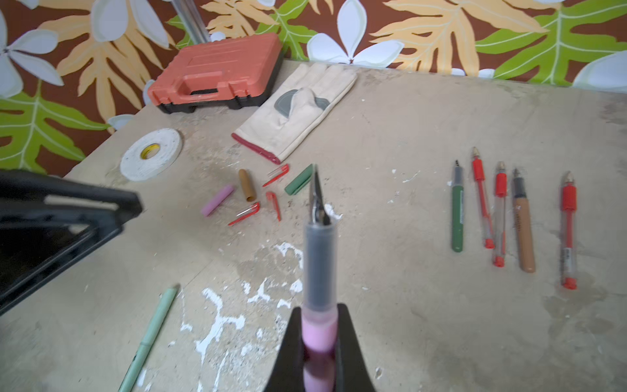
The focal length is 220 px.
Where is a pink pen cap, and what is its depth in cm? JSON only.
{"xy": [217, 201], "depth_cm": 33.9}
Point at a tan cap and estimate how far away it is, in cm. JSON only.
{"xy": [247, 184], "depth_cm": 33.8}
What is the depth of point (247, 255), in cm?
29.1
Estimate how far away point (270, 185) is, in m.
0.346
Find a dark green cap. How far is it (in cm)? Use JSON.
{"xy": [298, 179], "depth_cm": 32.7}
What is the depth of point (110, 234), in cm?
13.9
